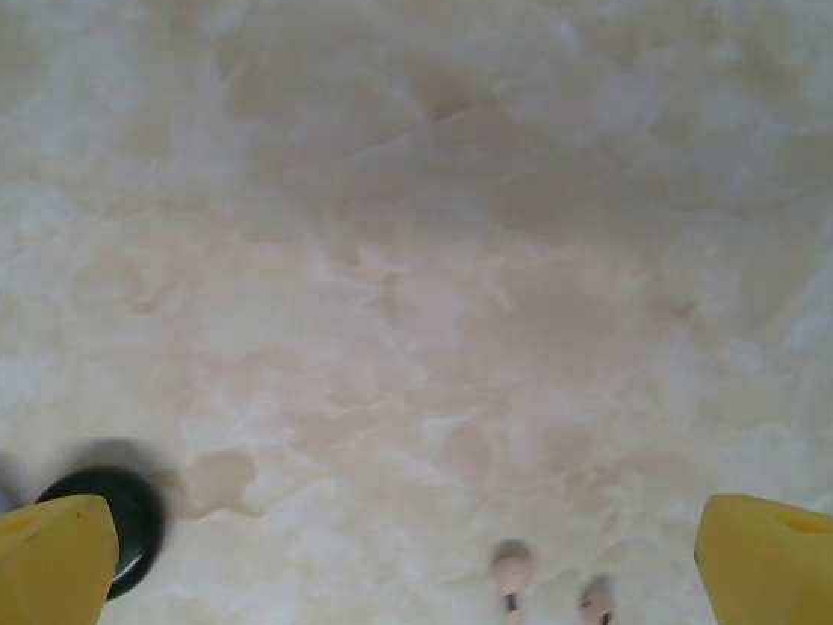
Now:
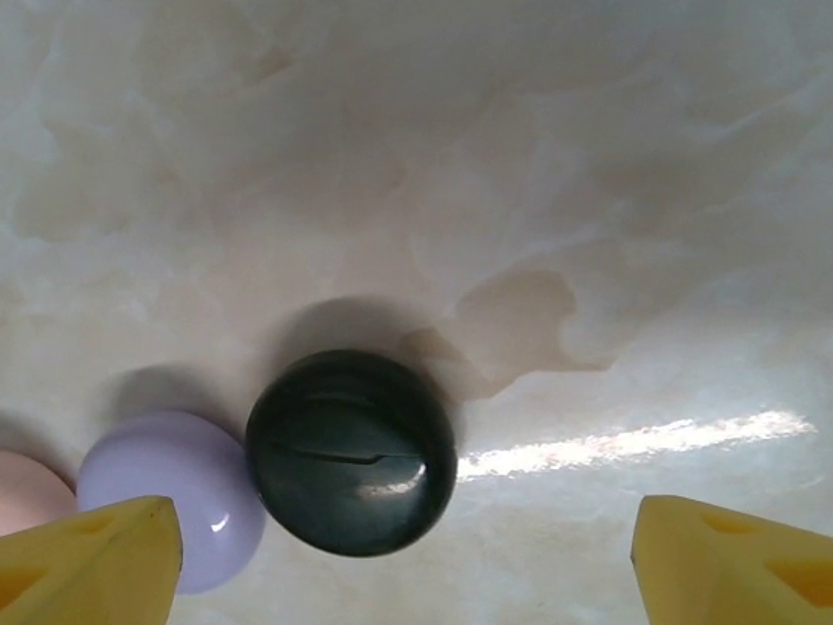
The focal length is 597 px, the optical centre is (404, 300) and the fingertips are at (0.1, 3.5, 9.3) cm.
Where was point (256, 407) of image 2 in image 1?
[43, 493]
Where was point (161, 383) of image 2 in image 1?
out of view
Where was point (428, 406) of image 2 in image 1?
[155, 516]
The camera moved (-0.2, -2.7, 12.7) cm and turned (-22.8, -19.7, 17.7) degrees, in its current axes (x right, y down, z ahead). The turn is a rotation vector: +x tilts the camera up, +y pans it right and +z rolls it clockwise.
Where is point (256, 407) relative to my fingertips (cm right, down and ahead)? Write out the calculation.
Match in image 1: (43, 493)
Lens distortion: small
Without the rotation = (43, 493) rotated by (22.8, 19.7, -17.7) degrees = (323, 297)
Parallax in y = 297 - 407 = -110 px
Pixels from centre = 297 - 300 = -3 px
Depth = (focal length × move down - pixels from centre × move ahead) / parallax = (597 × (-2.7) - (-3) × 12.7) / (-110) = (-1611.9 - (-38.1)) / (-110) = -1573.8 / (-110) = 14.3 cm
Right of the camera = (x - centre x) × depth / focal length = (256 - 404) × 14.3 / 597 = -3.5 cm
Down from the camera = (y - centre y) × depth / focal length = (407 - 300) × 14.3 / 597 = 2.6 cm
Offset = (right, down, depth) - fingertips = (-3.5, 2.6, 14.3) - (0.1, 3.5, 9.3) = (-3.6, -0.9, 5.0) cm
Would closing now pinch that exact spot? no
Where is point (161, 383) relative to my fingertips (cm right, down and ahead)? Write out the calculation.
Match in image 1: out of view, so can't triangulate
Depth ≈ 15.7 cm
Right of the camera = (x - centre x) × depth / focal length = (161 - 404) × 15.7 / 597 = -6.4 cm
Down from the camera = (y - centre y) × depth / focal length = (383 - 300) × 15.7 / 597 = 2.2 cm
Offset = (right, down, depth) - fingertips = (-6.4, 2.2, 15.7) - (0.1, 3.5, 9.3) = (-6.5, -1.3, 6.4) cm
Would closing now pinch that exact spot? no
